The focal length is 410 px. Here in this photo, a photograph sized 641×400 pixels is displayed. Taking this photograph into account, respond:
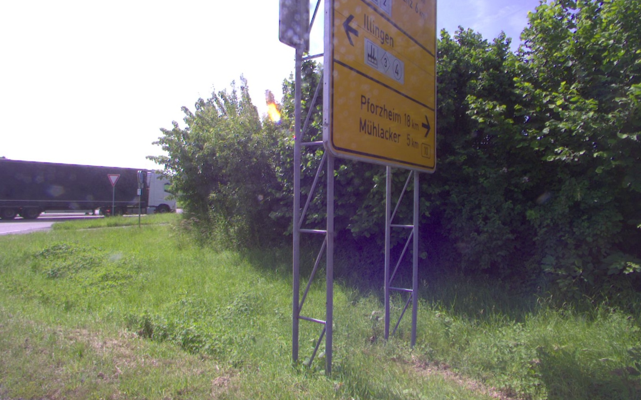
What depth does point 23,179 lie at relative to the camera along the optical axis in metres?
28.4

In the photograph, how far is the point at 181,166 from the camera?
15.8 metres

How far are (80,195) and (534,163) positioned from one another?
106 feet

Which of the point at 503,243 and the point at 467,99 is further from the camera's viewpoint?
the point at 467,99

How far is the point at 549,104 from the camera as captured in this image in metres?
6.92

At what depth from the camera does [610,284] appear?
20.2 ft

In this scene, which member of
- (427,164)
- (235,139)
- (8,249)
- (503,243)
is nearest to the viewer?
(427,164)

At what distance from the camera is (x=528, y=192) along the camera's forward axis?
759 cm

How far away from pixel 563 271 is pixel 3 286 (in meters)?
10.0

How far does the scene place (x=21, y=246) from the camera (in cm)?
1248

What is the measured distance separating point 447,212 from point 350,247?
2457mm

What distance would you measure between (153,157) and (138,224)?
699cm

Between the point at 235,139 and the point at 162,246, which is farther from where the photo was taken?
the point at 162,246

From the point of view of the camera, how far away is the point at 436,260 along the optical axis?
7955 mm

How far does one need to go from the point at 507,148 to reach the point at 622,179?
5.64 ft

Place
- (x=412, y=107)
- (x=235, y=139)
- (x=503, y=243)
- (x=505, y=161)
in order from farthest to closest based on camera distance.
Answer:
1. (x=235, y=139)
2. (x=505, y=161)
3. (x=503, y=243)
4. (x=412, y=107)

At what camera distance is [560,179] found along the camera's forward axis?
23.2 ft

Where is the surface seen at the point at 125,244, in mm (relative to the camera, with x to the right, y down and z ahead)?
(-6267, 1383, 13108)

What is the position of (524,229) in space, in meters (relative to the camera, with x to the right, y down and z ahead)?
(3.56, 0.50, 7.13)

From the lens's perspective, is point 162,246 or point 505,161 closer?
point 505,161

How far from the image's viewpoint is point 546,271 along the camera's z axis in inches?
267

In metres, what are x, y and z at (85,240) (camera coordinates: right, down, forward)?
(-8.17, 1.34, 14.19)

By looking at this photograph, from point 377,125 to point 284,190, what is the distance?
17.5 feet
